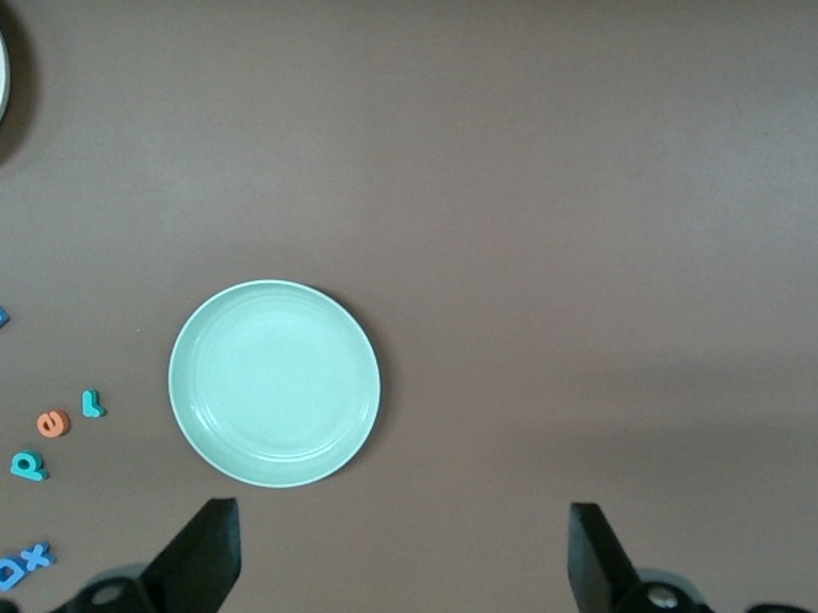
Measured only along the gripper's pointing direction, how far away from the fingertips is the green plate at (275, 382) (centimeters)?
38.0 centimeters
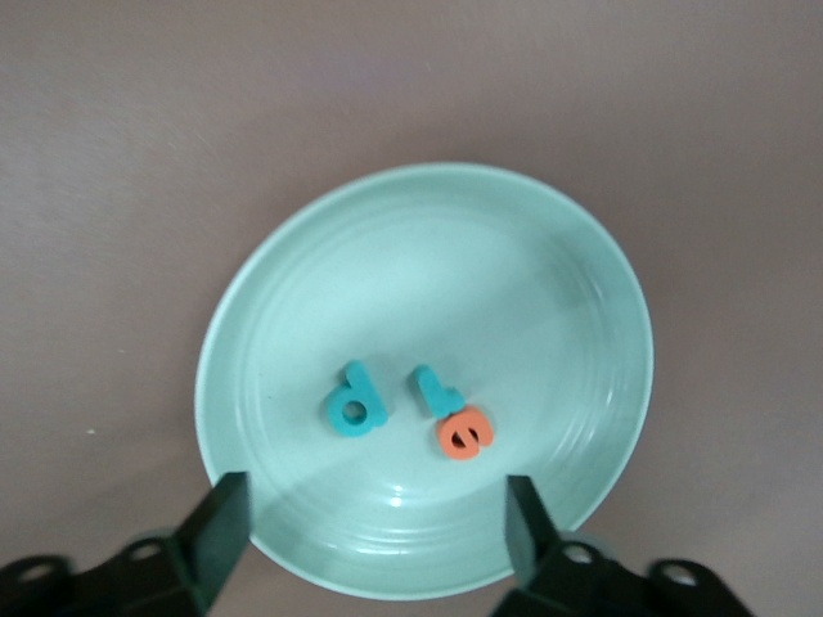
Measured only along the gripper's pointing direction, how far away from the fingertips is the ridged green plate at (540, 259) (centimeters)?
6.9 centimeters
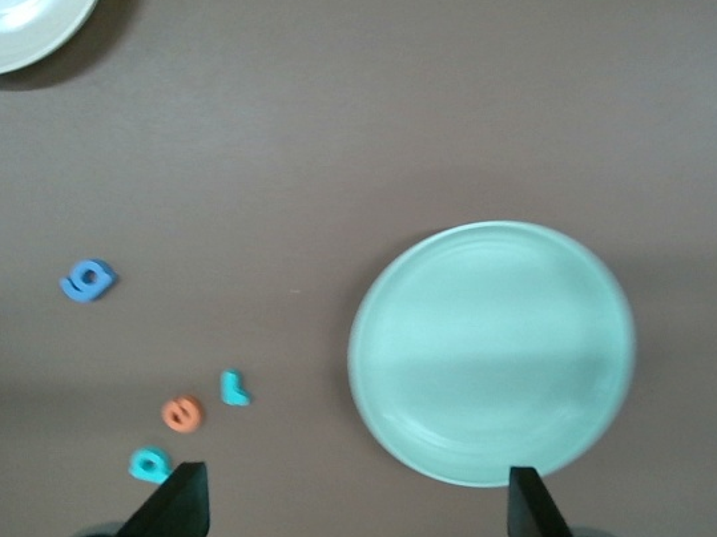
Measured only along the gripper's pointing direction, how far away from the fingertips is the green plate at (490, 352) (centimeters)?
22.1 centimeters
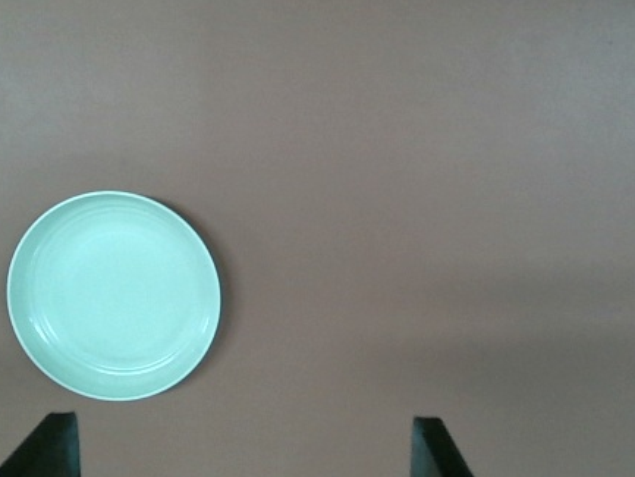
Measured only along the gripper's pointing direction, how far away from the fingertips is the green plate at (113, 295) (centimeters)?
38.0 centimeters
